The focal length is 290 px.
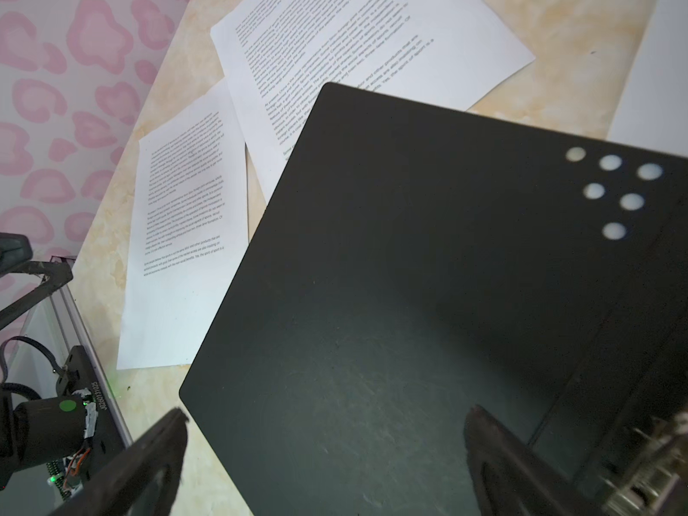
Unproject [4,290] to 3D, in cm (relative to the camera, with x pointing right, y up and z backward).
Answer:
(-58.2, -5.2, -45.2)

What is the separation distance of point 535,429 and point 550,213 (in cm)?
10.4

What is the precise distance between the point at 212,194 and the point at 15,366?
0.527 meters

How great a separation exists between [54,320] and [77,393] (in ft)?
0.614

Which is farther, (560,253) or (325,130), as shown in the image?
(325,130)

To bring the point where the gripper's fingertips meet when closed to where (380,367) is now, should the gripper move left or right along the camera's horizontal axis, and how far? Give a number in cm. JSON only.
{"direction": "right", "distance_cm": 3.1}

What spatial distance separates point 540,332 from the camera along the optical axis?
15.6cm

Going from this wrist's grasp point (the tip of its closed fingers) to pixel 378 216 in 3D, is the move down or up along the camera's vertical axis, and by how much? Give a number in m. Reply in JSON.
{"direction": "up", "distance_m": 0.079}

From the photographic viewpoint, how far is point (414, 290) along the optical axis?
0.615 ft

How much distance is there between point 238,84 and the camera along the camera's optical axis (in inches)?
12.40

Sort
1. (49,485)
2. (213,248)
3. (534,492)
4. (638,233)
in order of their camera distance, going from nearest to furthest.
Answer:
(534,492) < (638,233) < (213,248) < (49,485)

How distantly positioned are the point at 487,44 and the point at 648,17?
7.4cm

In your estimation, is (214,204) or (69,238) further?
(69,238)

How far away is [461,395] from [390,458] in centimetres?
5.6

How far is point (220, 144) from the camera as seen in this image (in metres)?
0.310

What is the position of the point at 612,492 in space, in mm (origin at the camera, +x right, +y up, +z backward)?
(116, -96, -135)

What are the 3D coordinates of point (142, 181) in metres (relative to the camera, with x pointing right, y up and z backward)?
(-0.278, 0.099, -0.377)

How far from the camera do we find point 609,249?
5.91 inches

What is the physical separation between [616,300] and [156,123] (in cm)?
50.3

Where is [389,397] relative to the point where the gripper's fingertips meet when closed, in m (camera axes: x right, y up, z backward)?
(0.036, -0.030, -0.089)

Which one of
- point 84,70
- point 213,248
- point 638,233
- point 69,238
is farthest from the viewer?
point 69,238

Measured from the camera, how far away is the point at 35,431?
10.52 inches

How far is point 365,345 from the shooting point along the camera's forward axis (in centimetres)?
19.5

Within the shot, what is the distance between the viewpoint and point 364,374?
0.192 metres

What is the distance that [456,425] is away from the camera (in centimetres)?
16.4

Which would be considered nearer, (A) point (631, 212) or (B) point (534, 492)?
(B) point (534, 492)

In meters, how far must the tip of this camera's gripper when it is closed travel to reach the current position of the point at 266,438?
0.155
